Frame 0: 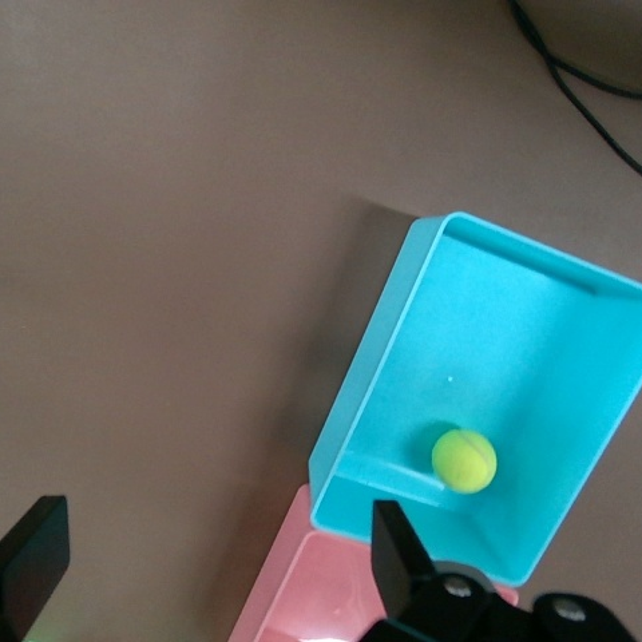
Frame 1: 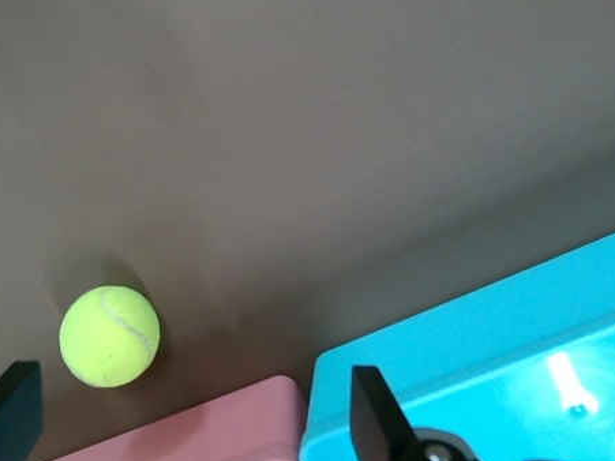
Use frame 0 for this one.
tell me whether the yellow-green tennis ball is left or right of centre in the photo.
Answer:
right
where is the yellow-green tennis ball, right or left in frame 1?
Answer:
left
